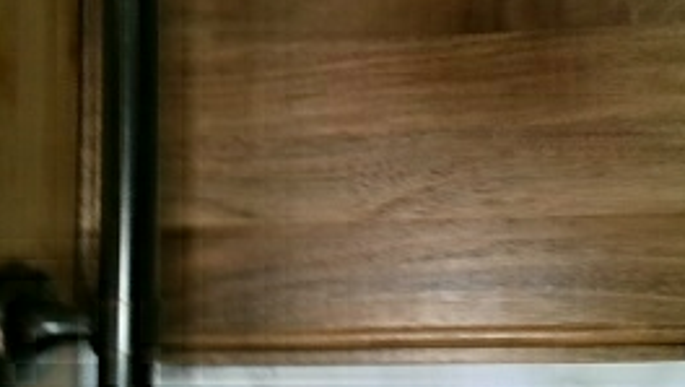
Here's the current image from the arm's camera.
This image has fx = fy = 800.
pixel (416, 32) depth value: 37 cm.
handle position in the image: (128, 105)
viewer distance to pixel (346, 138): 37 cm.
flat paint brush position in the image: Not in view.
